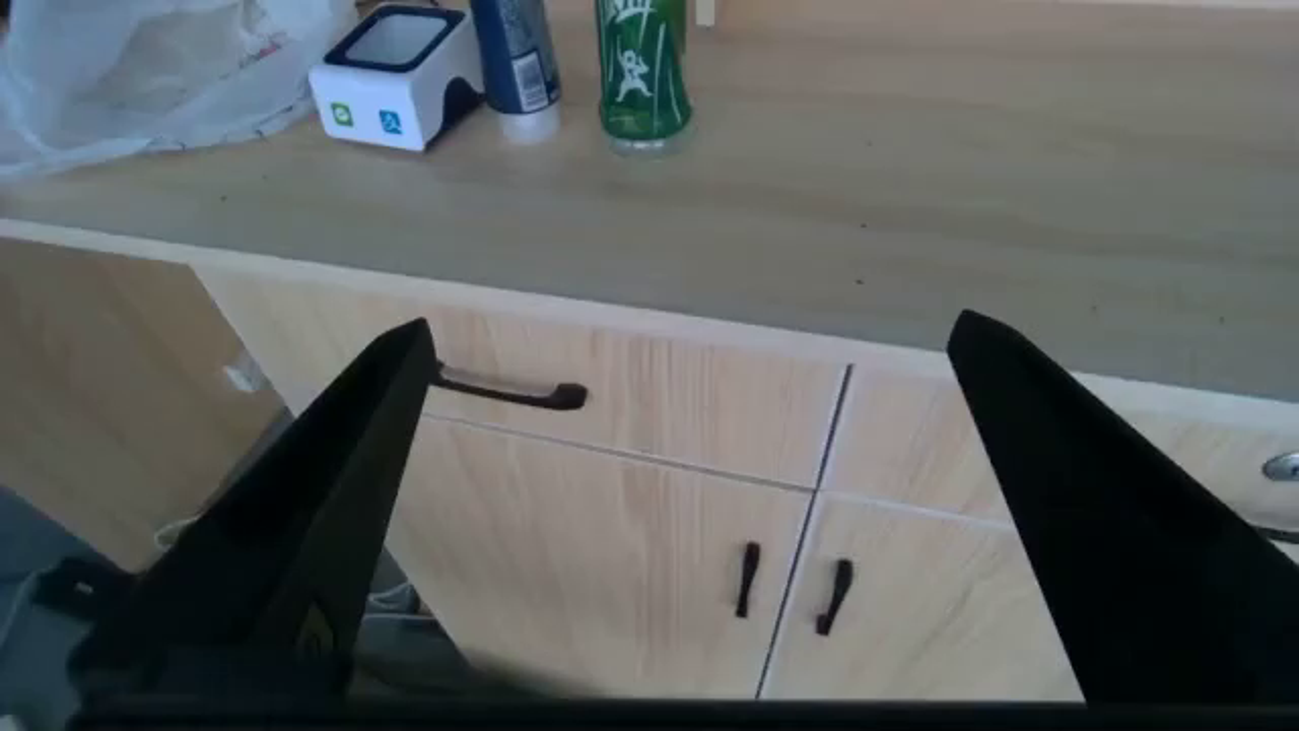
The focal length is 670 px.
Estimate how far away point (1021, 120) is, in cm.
49.1
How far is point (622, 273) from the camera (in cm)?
40.8
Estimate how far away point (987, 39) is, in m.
0.560
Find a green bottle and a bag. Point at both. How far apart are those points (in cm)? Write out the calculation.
Green bottle: at (646, 110), depth ≈ 45.7 cm
Bag: at (132, 74), depth ≈ 63.6 cm
Gap across the image ≈ 50.3 cm
Depth gap = 63.6 − 45.7 = 17.9 cm
Straight-line distance = √(gap across the image² + depth gap²) = √(50.3² + 17.9²) = 53.4 cm
